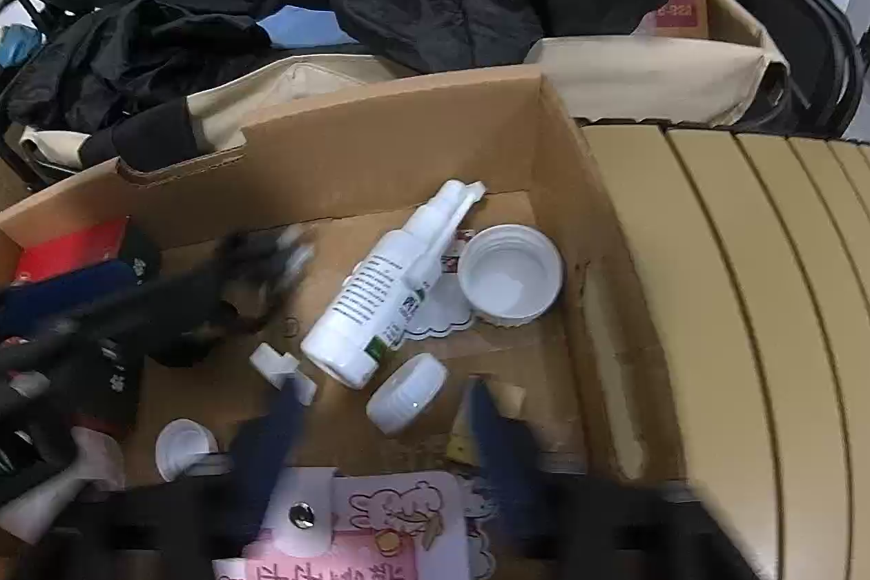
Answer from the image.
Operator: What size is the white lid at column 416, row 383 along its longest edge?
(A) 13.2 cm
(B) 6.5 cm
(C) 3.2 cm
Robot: C
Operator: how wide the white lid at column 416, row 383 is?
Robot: 1.7 cm
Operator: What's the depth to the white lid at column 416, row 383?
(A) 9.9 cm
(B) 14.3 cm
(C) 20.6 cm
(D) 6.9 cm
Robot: B
